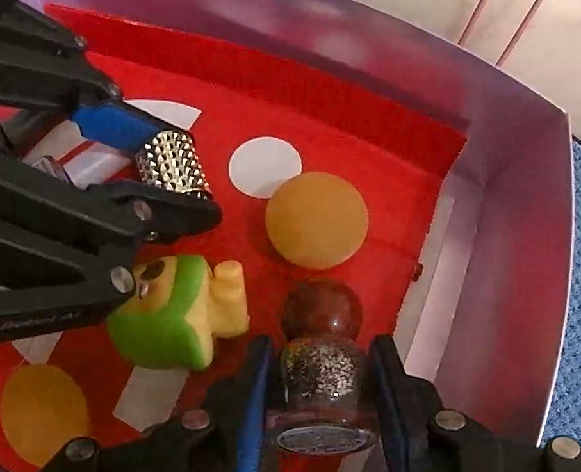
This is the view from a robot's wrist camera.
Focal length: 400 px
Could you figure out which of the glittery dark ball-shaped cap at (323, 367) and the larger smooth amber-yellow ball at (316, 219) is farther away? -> the larger smooth amber-yellow ball
